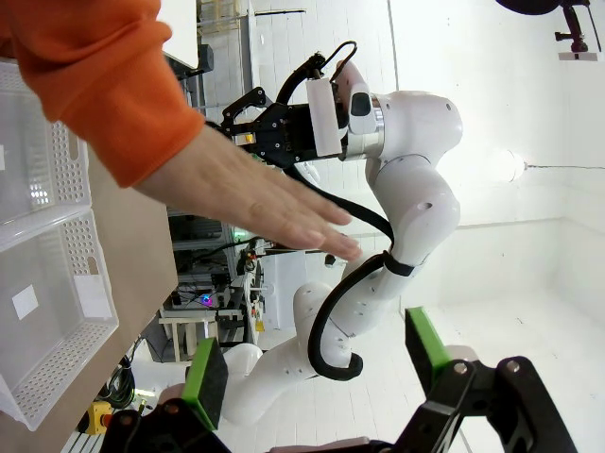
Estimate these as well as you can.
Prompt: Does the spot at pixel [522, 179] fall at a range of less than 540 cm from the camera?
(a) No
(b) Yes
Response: (b) Yes

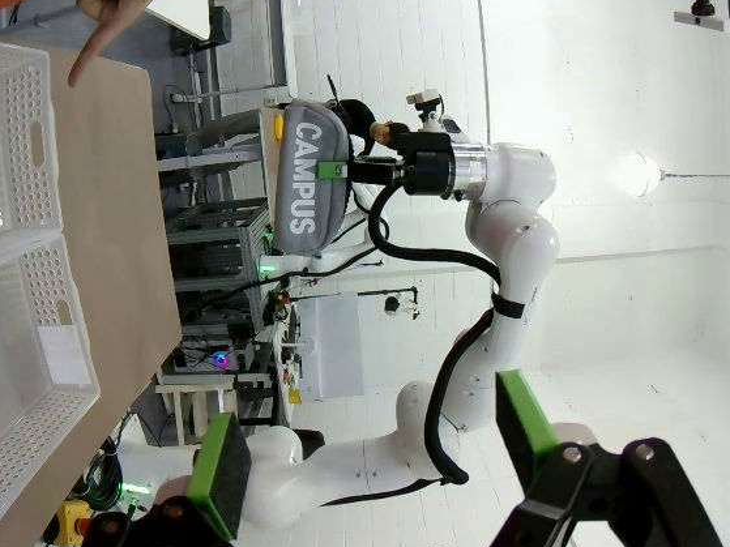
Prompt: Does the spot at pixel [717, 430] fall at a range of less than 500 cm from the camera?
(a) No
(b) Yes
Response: (b) Yes

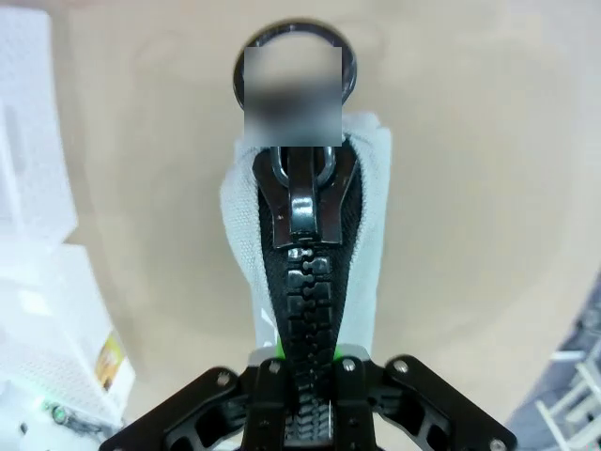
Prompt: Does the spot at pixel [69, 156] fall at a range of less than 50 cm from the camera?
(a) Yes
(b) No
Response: (a) Yes

